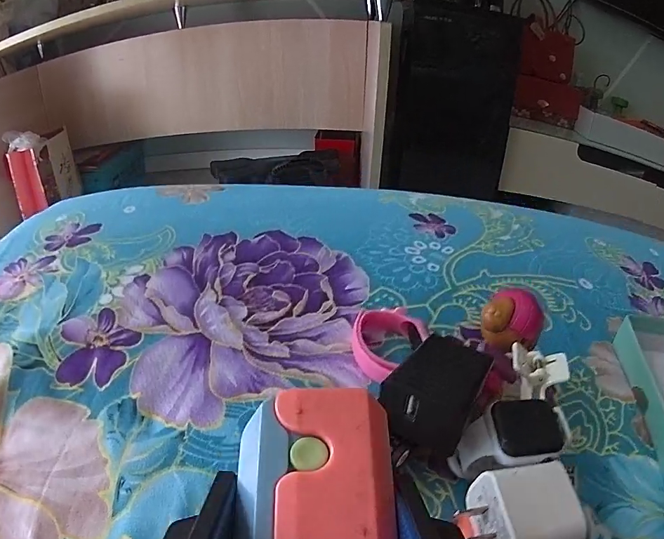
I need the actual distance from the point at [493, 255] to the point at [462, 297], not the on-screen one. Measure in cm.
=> About 7.8 centimeters, straight-line.
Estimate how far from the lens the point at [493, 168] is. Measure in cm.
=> It's about 129.4 centimeters away.
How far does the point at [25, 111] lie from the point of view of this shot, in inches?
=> The depth is 46.9 inches.
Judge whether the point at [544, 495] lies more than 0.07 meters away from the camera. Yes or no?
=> Yes.
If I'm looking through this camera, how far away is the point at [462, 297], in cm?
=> I'd estimate 32.5 centimeters.
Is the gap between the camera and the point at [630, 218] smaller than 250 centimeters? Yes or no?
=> Yes.
